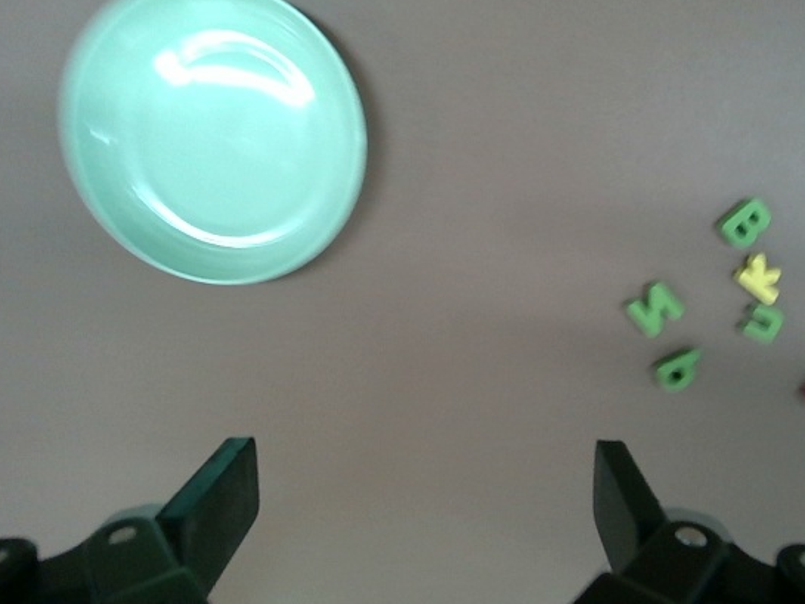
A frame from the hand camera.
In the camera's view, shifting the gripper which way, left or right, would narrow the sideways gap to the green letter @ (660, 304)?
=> Right
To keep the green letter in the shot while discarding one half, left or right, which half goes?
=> Left
